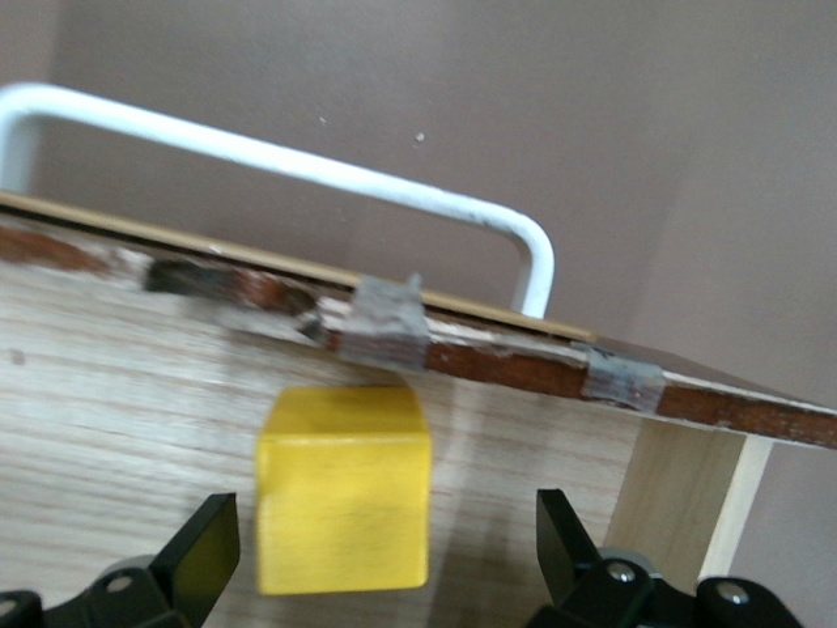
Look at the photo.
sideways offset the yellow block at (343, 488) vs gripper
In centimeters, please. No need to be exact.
Relative to the jaws, the side-to-side position of the yellow block at (343, 488) is 1 centimeter left.

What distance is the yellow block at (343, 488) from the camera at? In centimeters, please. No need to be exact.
The yellow block at (343, 488) lies at roughly 14 centimeters from the camera.

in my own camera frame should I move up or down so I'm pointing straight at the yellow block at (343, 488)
Seen from the hand camera, aiming at the yellow block at (343, 488) calls for a shift up.

